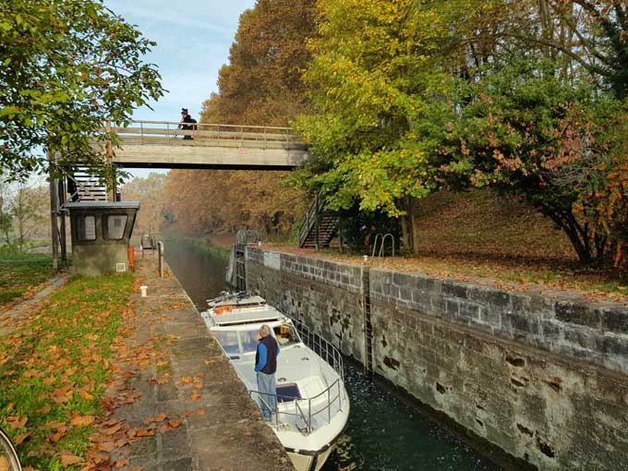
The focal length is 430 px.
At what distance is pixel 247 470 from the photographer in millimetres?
4062

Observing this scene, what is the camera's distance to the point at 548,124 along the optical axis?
10.1m

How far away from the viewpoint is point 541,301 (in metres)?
7.48

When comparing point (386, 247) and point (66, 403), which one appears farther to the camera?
point (386, 247)

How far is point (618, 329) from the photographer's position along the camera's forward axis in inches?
246

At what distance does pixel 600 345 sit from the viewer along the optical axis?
256 inches

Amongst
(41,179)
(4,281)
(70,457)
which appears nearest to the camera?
(70,457)

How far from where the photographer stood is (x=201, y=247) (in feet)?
234

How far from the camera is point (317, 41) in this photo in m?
18.0

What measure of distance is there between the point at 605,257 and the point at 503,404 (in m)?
5.38

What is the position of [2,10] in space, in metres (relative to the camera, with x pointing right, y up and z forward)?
(-5.24, 3.78, 7.17)

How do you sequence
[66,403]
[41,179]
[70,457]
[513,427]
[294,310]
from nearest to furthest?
[70,457]
[66,403]
[513,427]
[294,310]
[41,179]

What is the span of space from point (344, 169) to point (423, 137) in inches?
134

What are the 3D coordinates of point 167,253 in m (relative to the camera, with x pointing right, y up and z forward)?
(-22.71, -2.79, 66.19)

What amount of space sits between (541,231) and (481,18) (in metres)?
9.91

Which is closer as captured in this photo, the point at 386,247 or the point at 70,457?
the point at 70,457

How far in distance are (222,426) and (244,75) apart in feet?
121

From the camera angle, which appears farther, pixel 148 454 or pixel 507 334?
pixel 507 334

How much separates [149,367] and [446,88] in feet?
45.2

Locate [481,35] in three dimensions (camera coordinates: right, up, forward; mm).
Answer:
(8099, 9661, 20609)

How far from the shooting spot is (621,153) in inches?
307

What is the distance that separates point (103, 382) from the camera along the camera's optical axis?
6.18 metres

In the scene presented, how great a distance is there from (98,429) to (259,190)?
3043 cm
